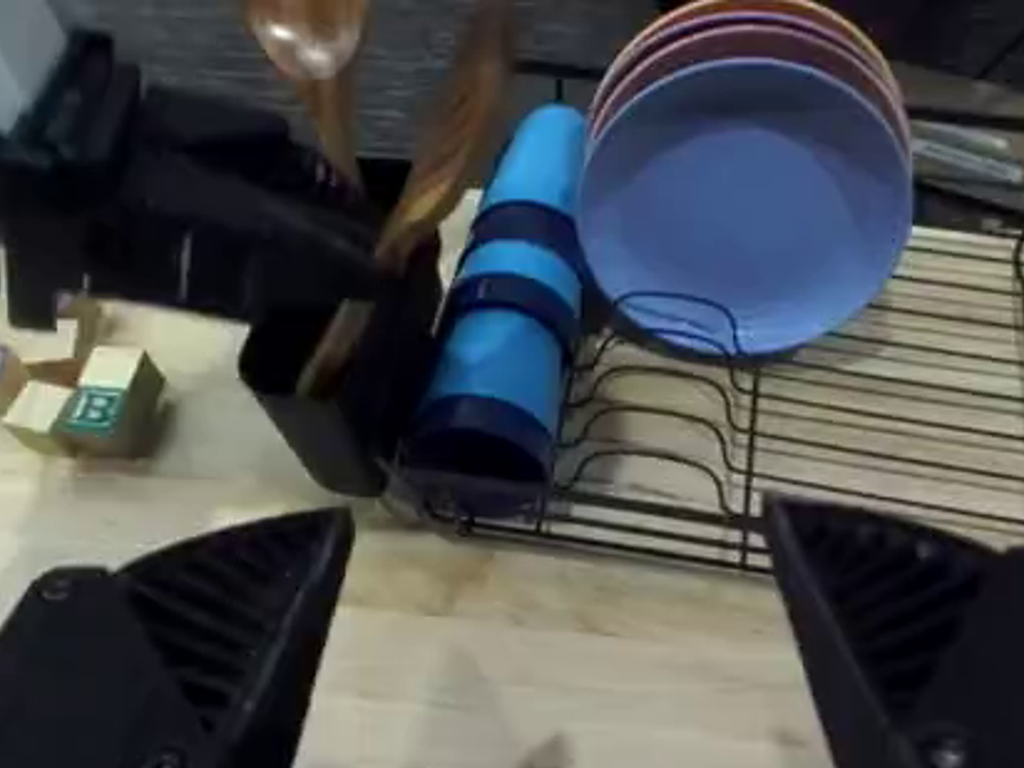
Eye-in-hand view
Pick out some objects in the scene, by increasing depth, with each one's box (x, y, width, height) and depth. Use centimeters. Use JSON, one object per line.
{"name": "black utensil holder", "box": [239, 239, 203, 258], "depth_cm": 42.2}
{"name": "blue cup", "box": [405, 107, 179, 407], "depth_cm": 43.4}
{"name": "pink plate", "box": [589, 22, 321, 132], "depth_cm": 43.7}
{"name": "blue plate", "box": [577, 60, 335, 295], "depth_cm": 50.1}
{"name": "wooden letter block", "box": [2, 380, 73, 75], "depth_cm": 51.4}
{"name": "wooden letter block", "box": [55, 345, 109, 112], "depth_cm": 51.4}
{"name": "wooden letter block", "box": [27, 358, 58, 30], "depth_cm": 54.0}
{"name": "wooden letter block", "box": [57, 296, 50, 67], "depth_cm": 56.7}

